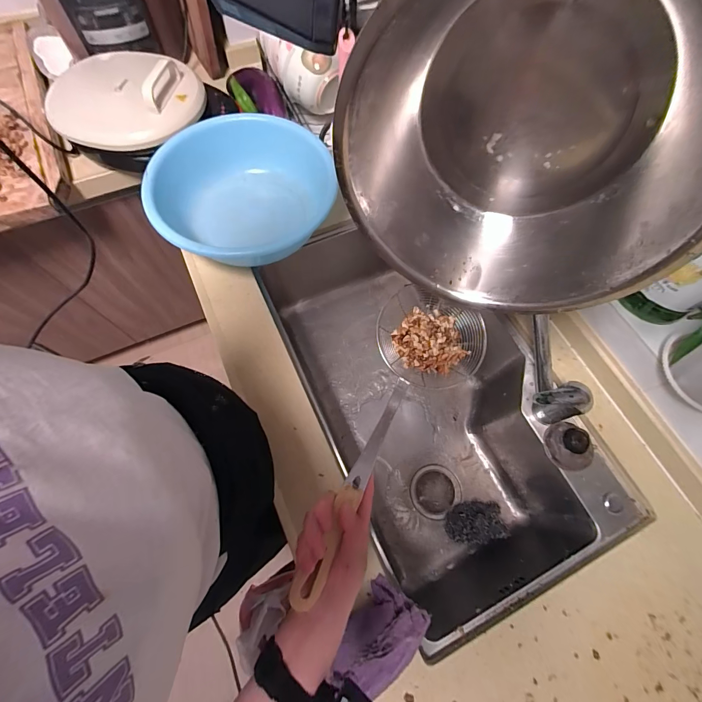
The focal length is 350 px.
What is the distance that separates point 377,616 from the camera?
0.471m

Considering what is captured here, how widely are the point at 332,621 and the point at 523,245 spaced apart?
1.496 feet

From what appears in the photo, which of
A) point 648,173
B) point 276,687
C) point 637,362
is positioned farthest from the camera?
point 637,362

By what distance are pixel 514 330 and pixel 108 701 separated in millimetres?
704

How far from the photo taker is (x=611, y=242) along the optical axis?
367 millimetres

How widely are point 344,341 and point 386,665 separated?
0.615 m

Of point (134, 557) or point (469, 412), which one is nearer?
point (134, 557)

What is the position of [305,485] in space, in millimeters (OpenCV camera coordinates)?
(-69, 205, 535)

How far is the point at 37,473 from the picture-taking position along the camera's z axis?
0.560 ft

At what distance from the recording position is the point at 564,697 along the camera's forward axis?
0.454 m

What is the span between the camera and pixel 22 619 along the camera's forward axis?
0.148m

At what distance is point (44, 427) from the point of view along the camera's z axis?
180 mm

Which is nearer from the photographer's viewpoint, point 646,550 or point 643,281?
point 643,281

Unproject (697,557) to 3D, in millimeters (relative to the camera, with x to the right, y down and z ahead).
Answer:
(522, 312, 528)

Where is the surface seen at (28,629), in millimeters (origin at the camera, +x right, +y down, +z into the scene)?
(-137, 118, 149)

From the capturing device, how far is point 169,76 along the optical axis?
2.359 feet

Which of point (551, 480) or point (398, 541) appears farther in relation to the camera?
point (398, 541)

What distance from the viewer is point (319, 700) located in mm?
288

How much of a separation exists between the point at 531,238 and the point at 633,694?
0.610 metres

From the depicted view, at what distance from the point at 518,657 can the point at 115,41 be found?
1370 mm

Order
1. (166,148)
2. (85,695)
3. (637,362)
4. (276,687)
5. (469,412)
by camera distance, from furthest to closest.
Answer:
(469,412), (166,148), (637,362), (276,687), (85,695)

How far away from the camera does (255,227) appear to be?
2.568ft

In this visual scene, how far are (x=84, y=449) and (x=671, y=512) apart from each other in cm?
77.3
